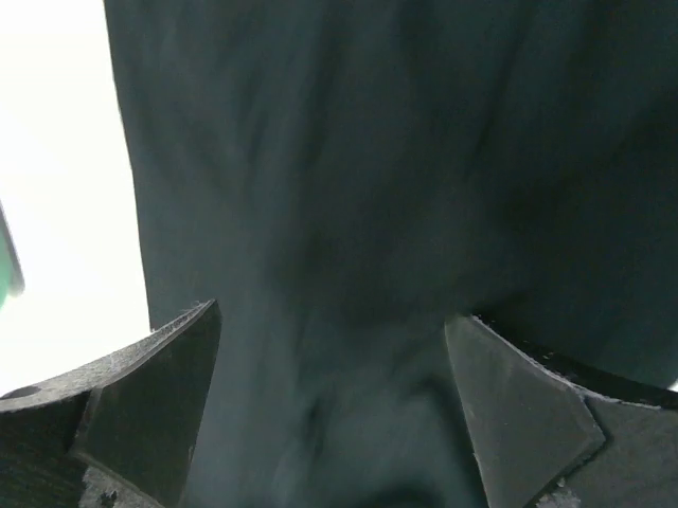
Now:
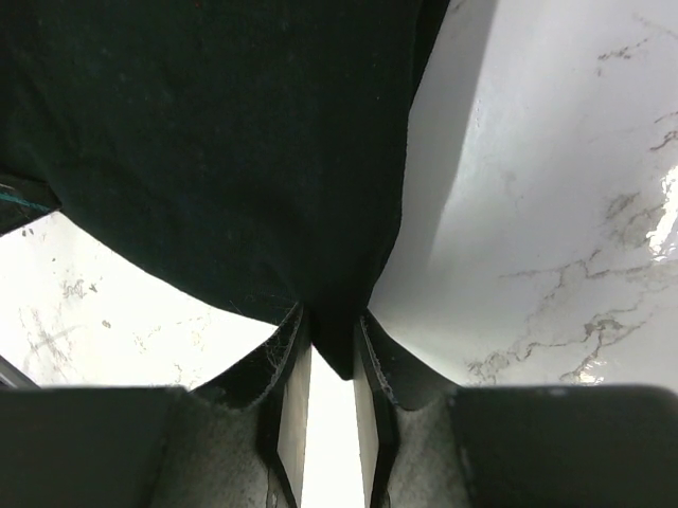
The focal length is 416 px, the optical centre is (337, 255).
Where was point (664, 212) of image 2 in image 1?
out of view
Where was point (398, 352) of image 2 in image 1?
on the gripper
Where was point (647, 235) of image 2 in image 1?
out of view
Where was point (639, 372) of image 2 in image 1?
out of view
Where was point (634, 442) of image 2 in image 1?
on the gripper
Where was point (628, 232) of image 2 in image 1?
out of view
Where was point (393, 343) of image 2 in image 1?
on the gripper
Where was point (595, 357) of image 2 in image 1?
out of view
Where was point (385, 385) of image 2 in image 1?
on the gripper
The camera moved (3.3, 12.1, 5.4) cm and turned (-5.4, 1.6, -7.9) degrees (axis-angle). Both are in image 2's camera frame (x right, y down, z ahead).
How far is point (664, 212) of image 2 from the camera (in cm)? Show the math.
Match in image 1: out of view, so can't triangulate
Estimated depth ~ 9.5 cm
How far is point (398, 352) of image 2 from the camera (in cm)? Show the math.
Match in image 1: it moves with the camera, so can't triangulate
Estimated depth ~ 9.7 cm
